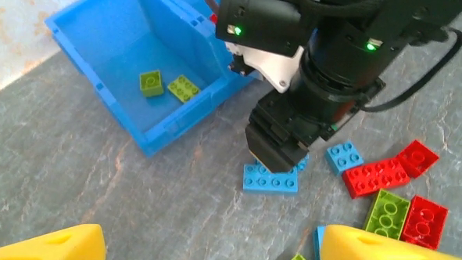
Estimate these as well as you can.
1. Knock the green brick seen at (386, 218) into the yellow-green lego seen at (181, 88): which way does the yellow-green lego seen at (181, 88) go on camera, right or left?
left
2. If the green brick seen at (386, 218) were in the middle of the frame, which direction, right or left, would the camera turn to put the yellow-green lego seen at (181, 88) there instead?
left
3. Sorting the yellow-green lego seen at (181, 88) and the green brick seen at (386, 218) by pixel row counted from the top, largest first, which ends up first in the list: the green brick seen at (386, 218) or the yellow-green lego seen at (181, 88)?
the green brick
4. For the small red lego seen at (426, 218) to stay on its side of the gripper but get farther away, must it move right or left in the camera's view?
right
